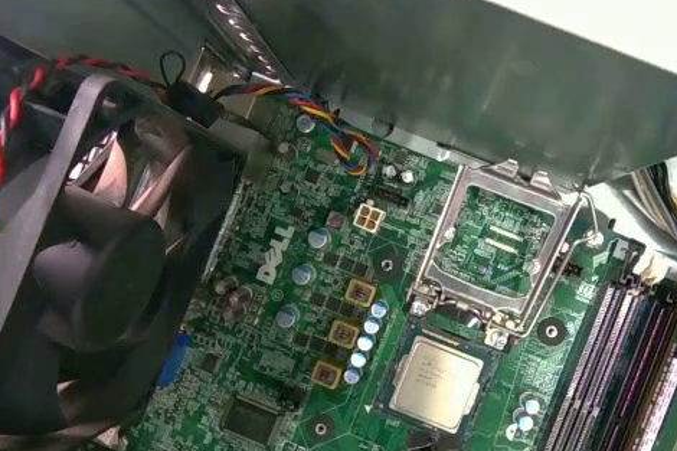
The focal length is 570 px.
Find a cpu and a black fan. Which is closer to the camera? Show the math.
Cpu: pixel (435, 382), depth ≈ 23.6 cm
Black fan: pixel (74, 265), depth ≈ 13.1 cm
Depths: 13.1 < 23.6
Closer to the camera: black fan
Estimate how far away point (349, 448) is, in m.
0.241
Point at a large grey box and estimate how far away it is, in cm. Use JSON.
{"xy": [519, 5], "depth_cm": 10.4}
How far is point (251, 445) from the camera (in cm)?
24.2
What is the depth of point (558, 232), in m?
0.221
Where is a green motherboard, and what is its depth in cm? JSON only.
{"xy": [275, 366], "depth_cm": 24.3}
